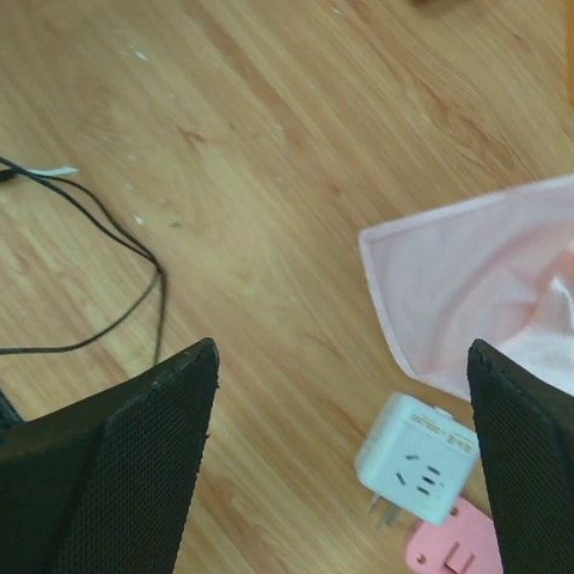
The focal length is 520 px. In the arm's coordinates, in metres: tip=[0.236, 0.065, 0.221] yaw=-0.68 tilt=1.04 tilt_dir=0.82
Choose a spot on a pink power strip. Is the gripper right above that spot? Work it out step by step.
Pink power strip: pixel (450, 549)
Spot straight below the gripper: (320, 363)
Error right in the image ≈ 0.084 m
Error up in the image ≈ -0.118 m
Image right, in the arm's axes = (cos(yaw), sin(yaw)) = (cos(-0.68), sin(-0.68)) = (0.778, -0.629)
Image up, in the arm's axes = (-sin(yaw), cos(yaw)) = (0.629, 0.778)
Move = error right × image right + error up × image up = 0.084 × (0.778, -0.629) + (-0.118) × (0.629, 0.778) = (-0.009, -0.145) m
Target = tip + move = (0.236, 0.065) + (-0.009, -0.145) = (0.227, -0.080) m
Length of the move = √((-0.009)² + (-0.145)²) = 0.145 m
Lined up (within 0.02 m)? 0.145 ≥ 0.02, so no
